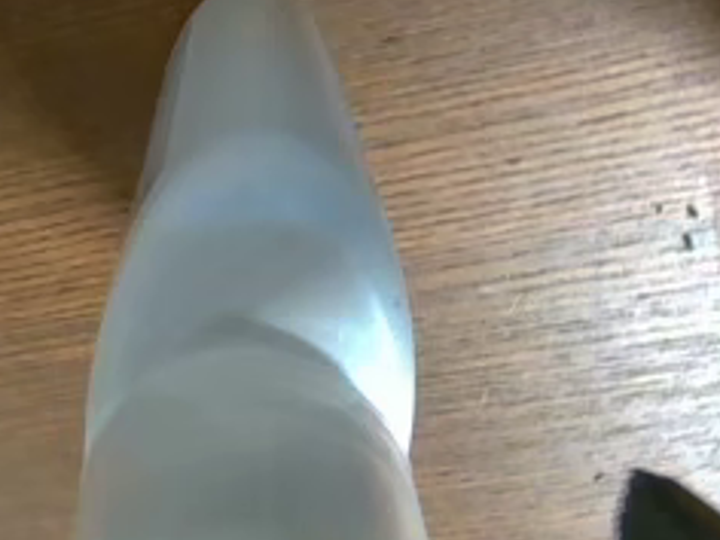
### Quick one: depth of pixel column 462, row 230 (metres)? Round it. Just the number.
0.19

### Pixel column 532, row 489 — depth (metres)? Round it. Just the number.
0.22

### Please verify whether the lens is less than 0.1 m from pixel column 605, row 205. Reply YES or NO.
NO

